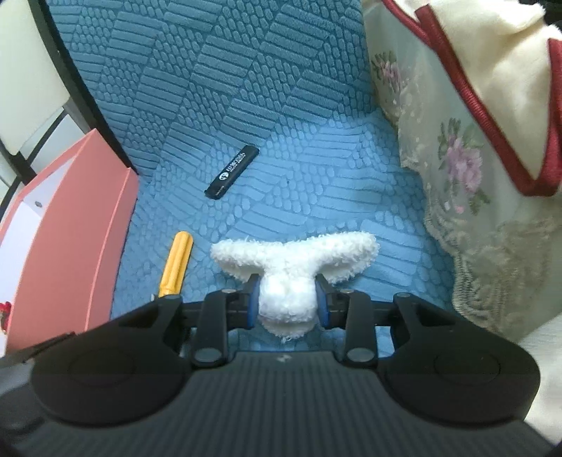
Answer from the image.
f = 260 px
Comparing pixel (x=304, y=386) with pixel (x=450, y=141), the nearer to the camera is pixel (x=304, y=386).
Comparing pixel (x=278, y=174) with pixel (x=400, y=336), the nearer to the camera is pixel (x=400, y=336).
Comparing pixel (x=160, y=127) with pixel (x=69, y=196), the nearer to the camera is pixel (x=69, y=196).
